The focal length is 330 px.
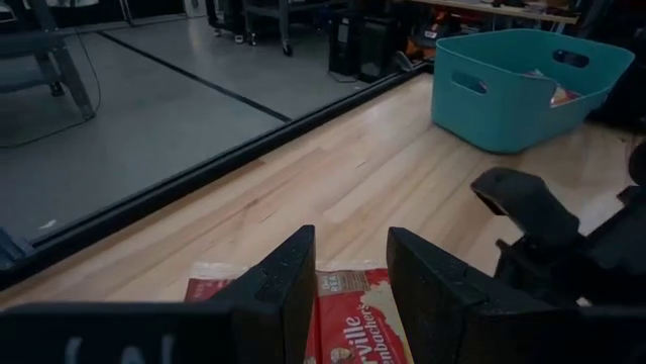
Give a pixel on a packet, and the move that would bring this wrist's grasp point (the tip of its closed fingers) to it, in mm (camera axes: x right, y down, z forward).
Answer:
[352,324], offset (10, 81, 124)

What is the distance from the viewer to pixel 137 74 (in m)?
2.89

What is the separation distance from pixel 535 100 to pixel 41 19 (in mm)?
2512

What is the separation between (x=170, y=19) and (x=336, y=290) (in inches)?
216.57

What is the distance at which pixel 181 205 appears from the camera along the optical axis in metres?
0.35

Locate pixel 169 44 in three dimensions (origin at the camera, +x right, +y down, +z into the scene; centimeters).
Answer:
(-177.0, -158.1, 367.3)

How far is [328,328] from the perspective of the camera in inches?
9.10

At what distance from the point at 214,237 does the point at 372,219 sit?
16.1cm

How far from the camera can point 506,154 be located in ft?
1.53

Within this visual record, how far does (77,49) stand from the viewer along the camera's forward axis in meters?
3.38

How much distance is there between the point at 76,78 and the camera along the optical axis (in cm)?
208.3

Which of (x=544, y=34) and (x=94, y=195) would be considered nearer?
(x=544, y=34)

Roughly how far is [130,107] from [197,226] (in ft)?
8.14

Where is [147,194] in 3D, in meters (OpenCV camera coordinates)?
(-0.179, 0.010, 0.328)

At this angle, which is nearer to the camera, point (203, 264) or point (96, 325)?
point (96, 325)

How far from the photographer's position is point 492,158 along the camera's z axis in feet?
1.50

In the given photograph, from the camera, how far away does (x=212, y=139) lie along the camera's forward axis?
2.04m

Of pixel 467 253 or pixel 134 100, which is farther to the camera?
pixel 134 100
